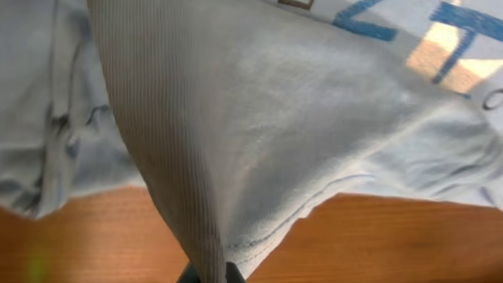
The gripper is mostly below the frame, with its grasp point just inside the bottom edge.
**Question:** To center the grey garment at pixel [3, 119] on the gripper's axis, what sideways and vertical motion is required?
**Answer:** 0.079 m to the left and 0.031 m up.

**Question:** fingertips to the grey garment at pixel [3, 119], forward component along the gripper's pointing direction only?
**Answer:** 0.046 m.

